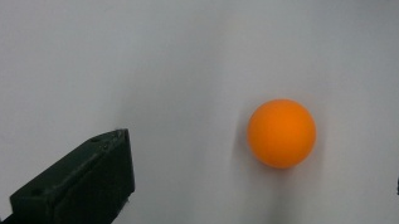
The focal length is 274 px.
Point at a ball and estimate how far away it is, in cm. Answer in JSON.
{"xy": [281, 133], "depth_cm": 14.6}
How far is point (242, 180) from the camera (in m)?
0.179
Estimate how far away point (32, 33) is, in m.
0.231
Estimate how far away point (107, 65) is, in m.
0.214
